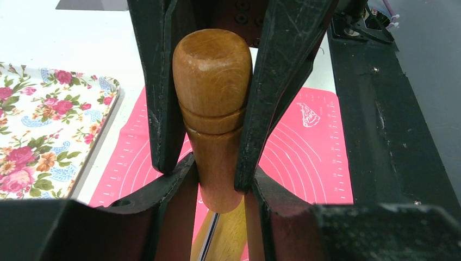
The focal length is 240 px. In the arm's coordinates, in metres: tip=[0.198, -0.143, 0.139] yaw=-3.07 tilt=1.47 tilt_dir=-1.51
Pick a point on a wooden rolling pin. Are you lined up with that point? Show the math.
Wooden rolling pin: pixel (212, 56)
Where the gripper would land if lowered straight down: (214, 215)
Error right in the picture ~ -0.007 m
Error up in the picture ~ -0.008 m (measured in the arm's xy plane; from this camera angle, the point appears above the landing spot)
Picture right, in the arm's axes = (cos(yaw), sin(yaw)) = (cos(-3.07), sin(-3.07)) = (-0.997, -0.072)
Picture up, in the arm's axes = (-sin(yaw), cos(yaw)) = (0.072, -0.997)
Move = error right * picture right + error up * picture up = -0.007 * (-0.997, -0.072) + (-0.008) * (0.072, -0.997) = (0.006, 0.008) m
Target = tip + move = (0.198, -0.143) + (0.006, 0.008) = (0.204, -0.135) m
Distance to move = sqrt(0.006**2 + 0.008**2) = 0.010 m
Lined up (within 0.02 m)? 0.010 < 0.02, so yes
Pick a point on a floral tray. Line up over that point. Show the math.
Floral tray: pixel (56, 101)
Where the gripper would land if lowered straight down: (214, 215)
Error right in the picture ~ -0.229 m
Error up in the picture ~ 0.146 m
Picture right, in the arm's axes = (cos(yaw), sin(yaw)) = (cos(-3.07), sin(-3.07)) = (-0.997, -0.072)
Picture up, in the arm's axes = (-sin(yaw), cos(yaw)) = (0.072, -0.997)
Move = error right * picture right + error up * picture up = -0.229 * (-0.997, -0.072) + 0.146 * (0.072, -0.997) = (0.239, -0.129) m
Target = tip + move = (0.198, -0.143) + (0.239, -0.129) = (0.437, -0.272) m
Distance to move = sqrt(0.239**2 + (-0.129)**2) = 0.272 m
Lined up before the move (within 0.02 m)? 0.272 >= 0.02, so no
